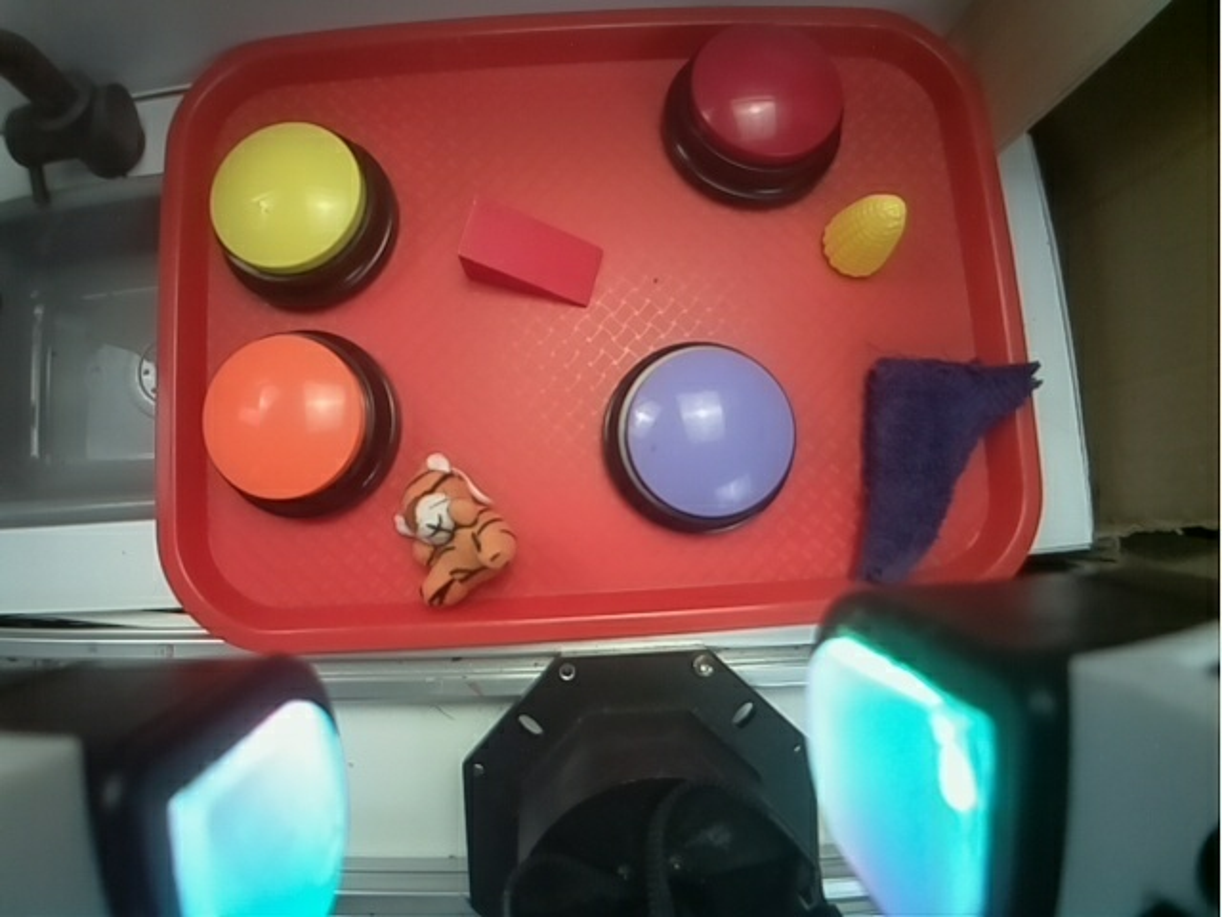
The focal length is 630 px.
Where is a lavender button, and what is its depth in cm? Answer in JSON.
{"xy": [705, 432], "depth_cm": 26.6}
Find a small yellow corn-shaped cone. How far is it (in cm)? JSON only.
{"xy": [863, 234], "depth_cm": 27.6}
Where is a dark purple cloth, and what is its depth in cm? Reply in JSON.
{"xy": [927, 461], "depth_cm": 28.6}
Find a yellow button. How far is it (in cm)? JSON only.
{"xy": [293, 197], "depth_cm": 27.0}
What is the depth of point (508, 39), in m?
0.301
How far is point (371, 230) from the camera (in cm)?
28.4
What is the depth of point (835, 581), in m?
0.290
